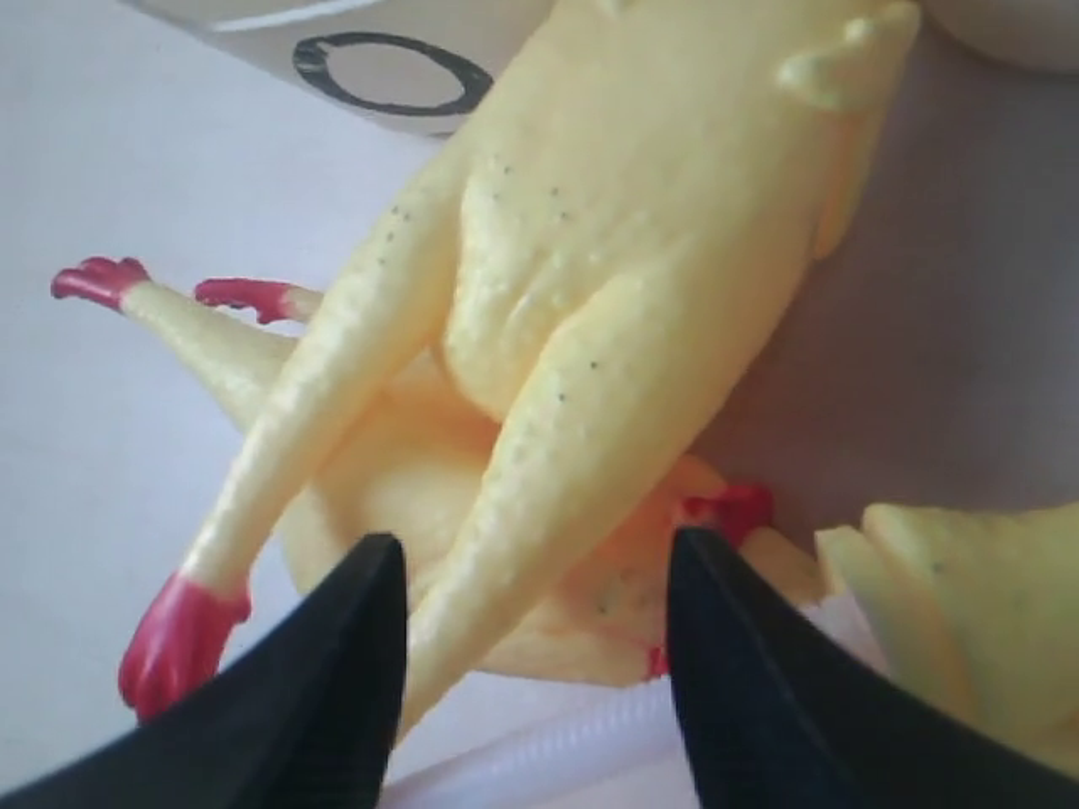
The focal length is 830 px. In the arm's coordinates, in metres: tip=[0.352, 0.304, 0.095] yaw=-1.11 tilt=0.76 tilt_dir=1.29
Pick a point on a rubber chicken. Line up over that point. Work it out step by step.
Rubber chicken: at (594, 260)
Going straight down, the gripper lands at: (664, 578)
Offset right in the picture ≈ -0.007 m
Offset up in the picture ≈ 0.058 m
Picture right, in the arm's axes = (cos(yaw), sin(yaw)) = (cos(-1.11), sin(-1.11)) = (0.445, -0.896)
Picture up, in the arm's axes = (-sin(yaw), cos(yaw)) = (0.896, 0.445)
Move = offset right × picture right + offset up × picture up = -0.007 × (0.445, -0.896) + 0.058 × (0.896, 0.445) = (0.049, 0.032) m
Goal = tip + move = (0.352, 0.304) + (0.049, 0.032) = (0.401, 0.336) m
Length of the move = √(0.049² + 0.032²) = 0.059 m
Lined up before the move (within 0.02 m)? 0.059 ≥ 0.02, so no
